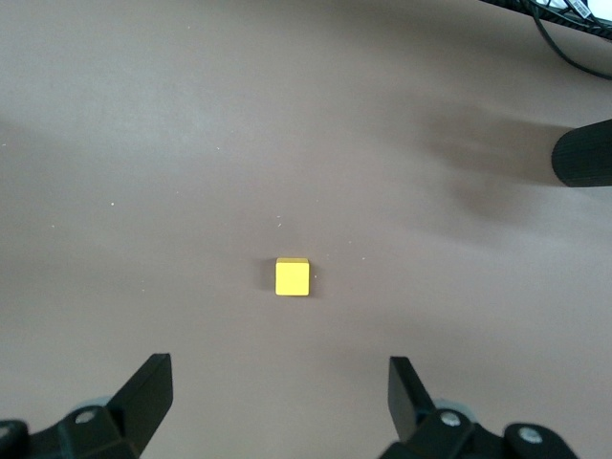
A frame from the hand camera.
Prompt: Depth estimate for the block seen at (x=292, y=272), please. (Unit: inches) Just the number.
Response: 21.8

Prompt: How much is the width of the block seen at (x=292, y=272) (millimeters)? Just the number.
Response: 50

